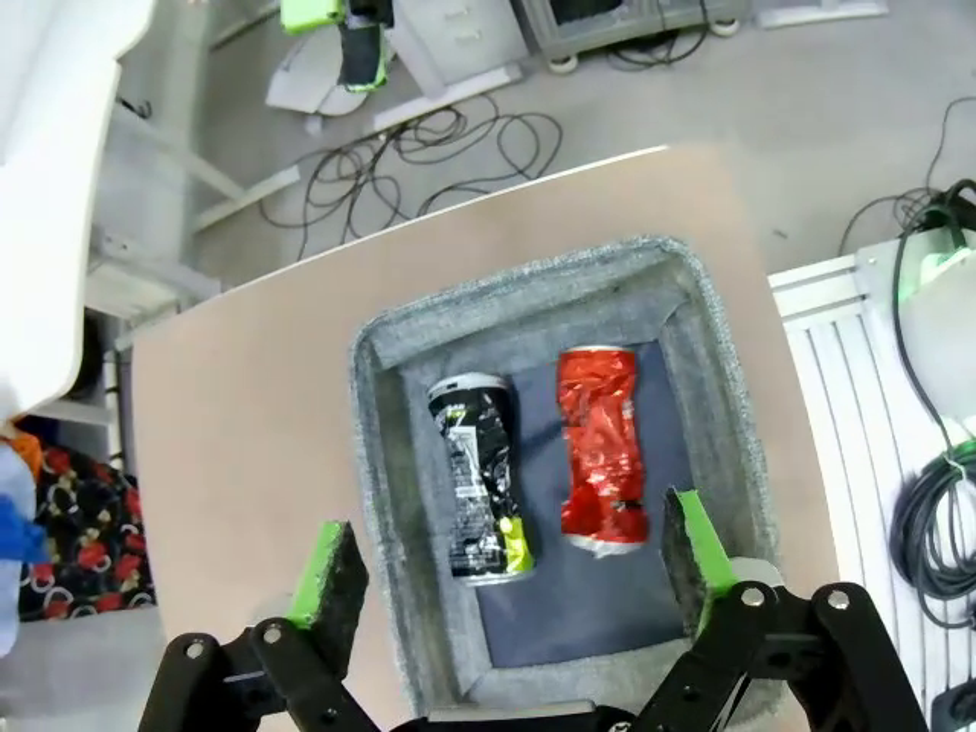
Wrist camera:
Give me the width of the red can, please.
Answer: Approx. 43 millimeters.
Compute the real length of the red can.
Answer: Approx. 119 millimeters.
